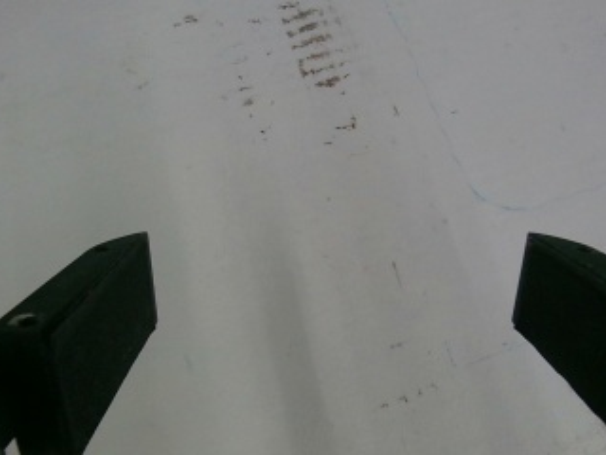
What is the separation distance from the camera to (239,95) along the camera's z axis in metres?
0.262

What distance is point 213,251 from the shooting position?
23.4 centimetres

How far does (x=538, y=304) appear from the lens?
0.091 metres

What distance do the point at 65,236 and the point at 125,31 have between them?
141 millimetres

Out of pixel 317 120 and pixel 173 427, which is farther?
pixel 317 120

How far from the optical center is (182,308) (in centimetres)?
22.4

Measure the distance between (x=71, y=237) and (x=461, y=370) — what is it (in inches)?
9.04

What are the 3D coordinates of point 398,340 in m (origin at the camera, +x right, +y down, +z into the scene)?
(0.053, 0.062, 0.228)

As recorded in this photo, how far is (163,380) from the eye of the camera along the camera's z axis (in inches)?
8.39

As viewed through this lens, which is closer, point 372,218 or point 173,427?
point 173,427

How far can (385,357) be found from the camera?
225 mm

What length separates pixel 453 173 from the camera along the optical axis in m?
0.260

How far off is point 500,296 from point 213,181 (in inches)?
7.16

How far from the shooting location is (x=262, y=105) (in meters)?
0.261

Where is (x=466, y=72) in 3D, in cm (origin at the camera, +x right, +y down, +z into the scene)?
(11.2, -10.5, 28.1)

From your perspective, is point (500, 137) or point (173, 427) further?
point (500, 137)

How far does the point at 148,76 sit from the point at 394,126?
16.1 centimetres

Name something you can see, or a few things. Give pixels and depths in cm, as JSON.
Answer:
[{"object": "white sheet", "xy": [322, 190], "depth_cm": 24.9}]
